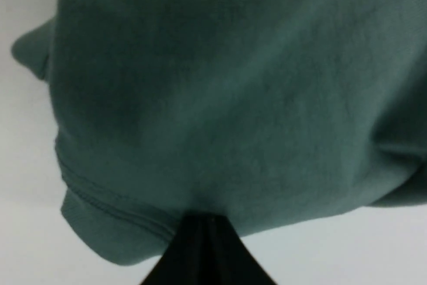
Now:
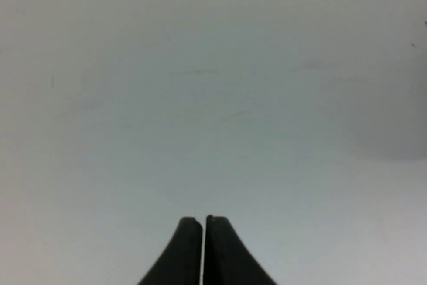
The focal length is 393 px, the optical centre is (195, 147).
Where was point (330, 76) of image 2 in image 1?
out of view
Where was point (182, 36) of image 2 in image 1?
out of view
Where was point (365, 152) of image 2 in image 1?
out of view
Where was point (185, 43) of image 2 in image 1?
out of view
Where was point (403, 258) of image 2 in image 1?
out of view
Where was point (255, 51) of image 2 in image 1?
out of view
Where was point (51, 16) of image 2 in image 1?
out of view
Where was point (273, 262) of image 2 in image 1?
[322, 284]
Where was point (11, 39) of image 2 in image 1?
out of view
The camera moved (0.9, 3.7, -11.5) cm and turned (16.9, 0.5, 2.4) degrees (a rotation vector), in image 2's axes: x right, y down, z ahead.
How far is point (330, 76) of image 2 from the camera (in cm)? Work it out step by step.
Match in image 1: out of view, so can't triangulate
Depth ≈ 24.9 cm
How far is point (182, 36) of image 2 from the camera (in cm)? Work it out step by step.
Match in image 1: out of view, so can't triangulate
Depth ≈ 23.9 cm
